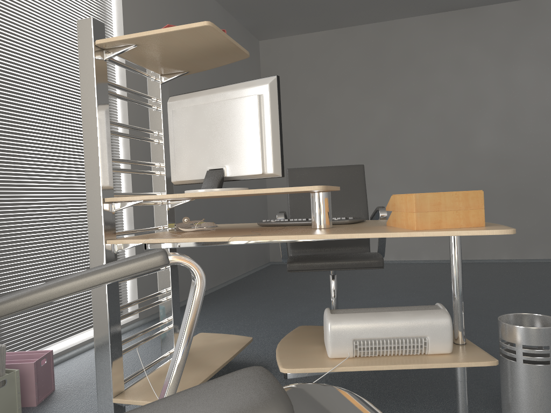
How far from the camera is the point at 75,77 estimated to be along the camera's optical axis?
3.04 metres

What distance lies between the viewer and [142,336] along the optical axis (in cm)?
312

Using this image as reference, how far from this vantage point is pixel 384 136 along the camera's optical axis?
5.93 meters

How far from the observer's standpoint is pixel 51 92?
282 cm

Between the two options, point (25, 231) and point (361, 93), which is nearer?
point (25, 231)

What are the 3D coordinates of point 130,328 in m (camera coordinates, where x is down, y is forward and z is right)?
(0.85, 3.30, -1.00)

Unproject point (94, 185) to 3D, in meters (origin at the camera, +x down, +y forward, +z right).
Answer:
(-0.08, 1.79, -0.68)

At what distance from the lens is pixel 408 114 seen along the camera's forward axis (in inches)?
230

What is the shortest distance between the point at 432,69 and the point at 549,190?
6.34 feet

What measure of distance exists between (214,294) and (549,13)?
189 inches

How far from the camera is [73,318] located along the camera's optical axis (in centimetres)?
291

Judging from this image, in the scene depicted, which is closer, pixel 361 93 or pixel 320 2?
pixel 320 2

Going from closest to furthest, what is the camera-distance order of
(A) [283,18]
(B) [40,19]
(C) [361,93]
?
(B) [40,19] < (A) [283,18] < (C) [361,93]

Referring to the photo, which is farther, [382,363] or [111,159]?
[111,159]

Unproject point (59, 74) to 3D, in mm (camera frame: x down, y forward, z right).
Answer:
(-801, 2894, -1307)

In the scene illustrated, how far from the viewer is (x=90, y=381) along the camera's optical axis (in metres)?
2.37

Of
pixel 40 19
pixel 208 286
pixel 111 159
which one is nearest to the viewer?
pixel 111 159

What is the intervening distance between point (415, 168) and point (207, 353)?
14.0 feet

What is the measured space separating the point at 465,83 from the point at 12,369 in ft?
17.7

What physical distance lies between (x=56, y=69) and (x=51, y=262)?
45.5 inches

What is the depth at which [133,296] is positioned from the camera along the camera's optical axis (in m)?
3.46

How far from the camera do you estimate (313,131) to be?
6.19 m

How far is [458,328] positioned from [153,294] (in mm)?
1280
